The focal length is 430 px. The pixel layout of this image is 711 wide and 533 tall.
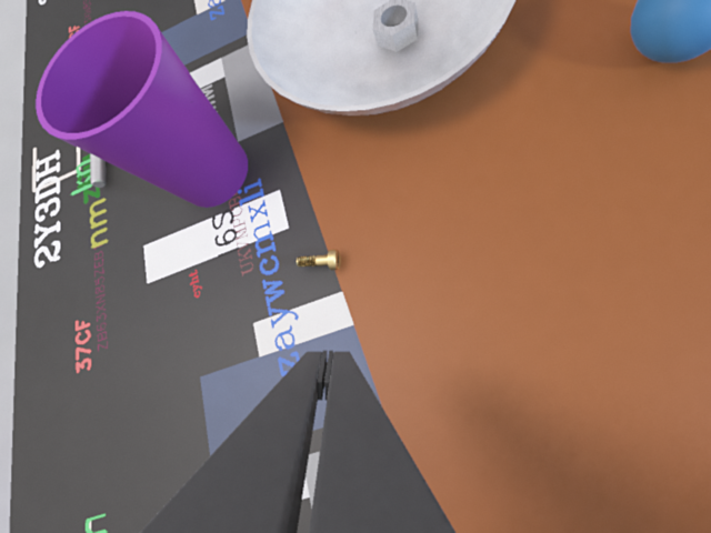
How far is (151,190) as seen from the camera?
30.2 cm

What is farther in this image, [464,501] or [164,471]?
[164,471]

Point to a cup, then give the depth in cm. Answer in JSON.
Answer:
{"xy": [153, 124], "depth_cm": 20.2}

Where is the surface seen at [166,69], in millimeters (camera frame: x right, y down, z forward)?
(-86, -90, 197)

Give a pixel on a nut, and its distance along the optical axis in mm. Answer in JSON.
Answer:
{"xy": [394, 17], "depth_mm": 274}

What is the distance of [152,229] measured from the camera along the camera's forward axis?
0.291 meters

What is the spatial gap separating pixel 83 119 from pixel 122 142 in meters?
0.051

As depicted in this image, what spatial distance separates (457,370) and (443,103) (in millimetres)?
154

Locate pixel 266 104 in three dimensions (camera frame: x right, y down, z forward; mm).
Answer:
(-61, -110, 296)

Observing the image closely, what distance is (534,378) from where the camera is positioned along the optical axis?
199 millimetres

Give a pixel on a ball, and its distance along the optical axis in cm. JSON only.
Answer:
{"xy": [671, 29], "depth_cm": 19.8}

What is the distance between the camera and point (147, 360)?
261 mm

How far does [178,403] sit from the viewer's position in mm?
247

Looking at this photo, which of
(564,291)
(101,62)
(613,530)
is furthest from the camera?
(101,62)

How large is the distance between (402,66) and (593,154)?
0.404 feet

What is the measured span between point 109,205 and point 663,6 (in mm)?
343

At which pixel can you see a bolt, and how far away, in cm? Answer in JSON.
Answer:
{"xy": [321, 260], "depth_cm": 23.8}

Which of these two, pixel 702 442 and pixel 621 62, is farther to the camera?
pixel 621 62

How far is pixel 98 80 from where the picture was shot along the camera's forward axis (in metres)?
0.233

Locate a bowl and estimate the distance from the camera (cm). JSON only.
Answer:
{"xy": [351, 57], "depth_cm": 28.1}

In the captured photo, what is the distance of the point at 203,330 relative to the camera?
0.256 meters

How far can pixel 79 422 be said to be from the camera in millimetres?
262
